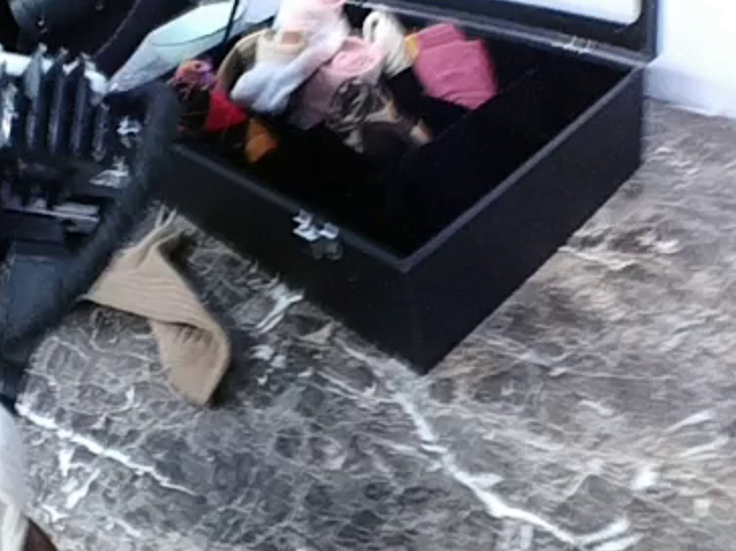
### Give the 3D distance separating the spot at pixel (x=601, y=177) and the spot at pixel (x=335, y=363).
around 20.8 centimetres

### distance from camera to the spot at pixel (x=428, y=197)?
around 43.7 centimetres

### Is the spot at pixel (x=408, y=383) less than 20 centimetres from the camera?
no

